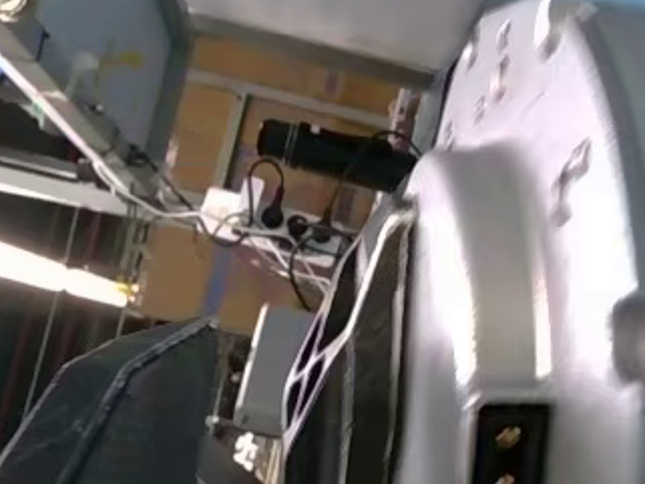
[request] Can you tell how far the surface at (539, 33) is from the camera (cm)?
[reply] Approximately 7.7 centimetres.
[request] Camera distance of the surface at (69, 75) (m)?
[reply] Approximately 0.757 metres.
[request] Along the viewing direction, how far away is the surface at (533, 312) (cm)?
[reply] Approximately 7.0 centimetres.
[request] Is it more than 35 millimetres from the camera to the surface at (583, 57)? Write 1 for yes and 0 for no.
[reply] 1
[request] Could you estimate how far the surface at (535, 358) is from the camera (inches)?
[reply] Approximately 2.7 inches.
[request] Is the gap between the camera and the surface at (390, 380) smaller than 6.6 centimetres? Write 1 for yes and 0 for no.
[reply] 0
